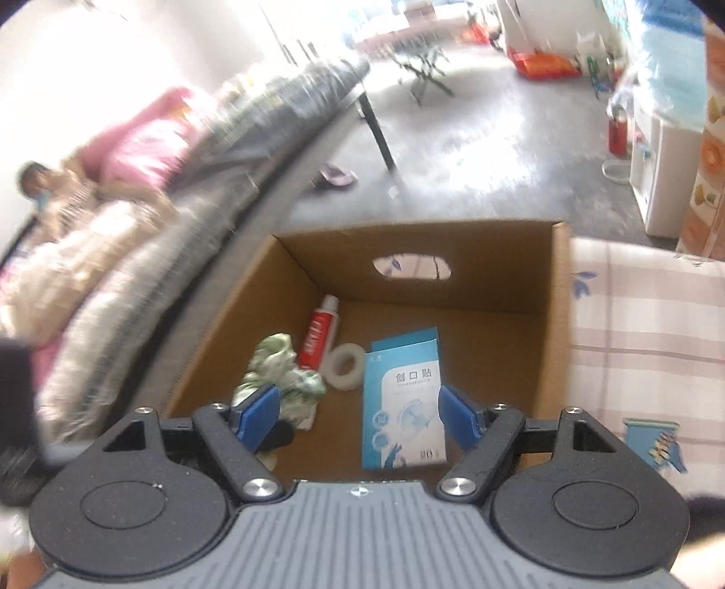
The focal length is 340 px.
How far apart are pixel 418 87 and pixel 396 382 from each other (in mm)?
2018

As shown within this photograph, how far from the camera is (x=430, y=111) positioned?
1.561 metres

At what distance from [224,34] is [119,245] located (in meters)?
2.734

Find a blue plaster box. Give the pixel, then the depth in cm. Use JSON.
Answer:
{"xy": [403, 398], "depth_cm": 27.2}

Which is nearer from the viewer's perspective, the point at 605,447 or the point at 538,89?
the point at 605,447

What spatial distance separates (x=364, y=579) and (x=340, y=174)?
1.505 metres

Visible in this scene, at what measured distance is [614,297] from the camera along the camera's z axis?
0.251m

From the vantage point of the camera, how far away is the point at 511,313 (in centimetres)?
29.2

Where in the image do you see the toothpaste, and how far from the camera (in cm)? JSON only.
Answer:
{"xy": [316, 335], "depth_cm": 35.4}

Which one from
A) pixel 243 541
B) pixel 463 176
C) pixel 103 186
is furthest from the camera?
pixel 463 176

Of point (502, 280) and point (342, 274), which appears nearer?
point (502, 280)

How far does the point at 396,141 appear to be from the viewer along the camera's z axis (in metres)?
1.467

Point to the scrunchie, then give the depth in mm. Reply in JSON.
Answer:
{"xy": [276, 368], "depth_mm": 214}

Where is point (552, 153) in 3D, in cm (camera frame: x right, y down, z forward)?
(70.2, -57.0, 100.8)

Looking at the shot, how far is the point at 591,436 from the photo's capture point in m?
0.068

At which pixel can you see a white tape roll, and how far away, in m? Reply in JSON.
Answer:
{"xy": [346, 365], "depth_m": 0.340}

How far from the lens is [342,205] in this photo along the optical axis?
1.286 m

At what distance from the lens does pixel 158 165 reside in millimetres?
692

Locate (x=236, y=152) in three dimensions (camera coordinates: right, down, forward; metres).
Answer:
(-0.271, -0.337, 0.641)

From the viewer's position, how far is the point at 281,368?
21.5 centimetres

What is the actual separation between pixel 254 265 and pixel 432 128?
1444 millimetres
